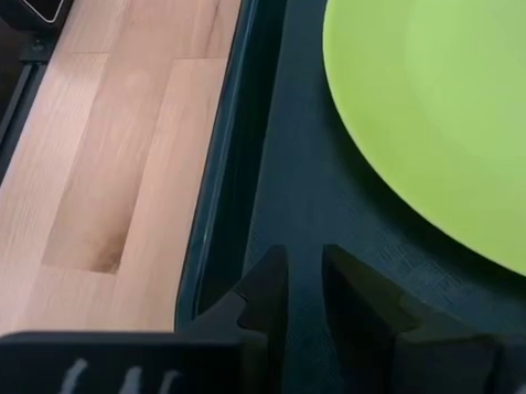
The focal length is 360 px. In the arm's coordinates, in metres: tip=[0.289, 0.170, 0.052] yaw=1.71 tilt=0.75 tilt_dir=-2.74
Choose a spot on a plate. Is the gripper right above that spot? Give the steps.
Plate: at (476, 128)
Where the gripper would land: (317, 276)
Offset right in the picture ≈ 0.071 m
Offset up in the picture ≈ 0.060 m
Picture right, in the arm's axes = (cos(yaw), sin(yaw)) = (cos(1.71), sin(1.71)) = (-0.139, 0.990)
Picture up, in the arm's axes = (-sin(yaw), cos(yaw)) = (-0.990, -0.139)
Move = offset right × picture right + offset up × picture up = 0.071 × (-0.139, 0.990) + 0.060 × (-0.990, -0.139) = (-0.069, 0.062) m
New position = tip + move = (0.289, 0.170) + (-0.069, 0.062) = (0.220, 0.232) m
Length of the move = √((-0.069)² + 0.062²) = 0.093 m
Lined up (within 0.02 m)? 0.093 ≥ 0.02, so no
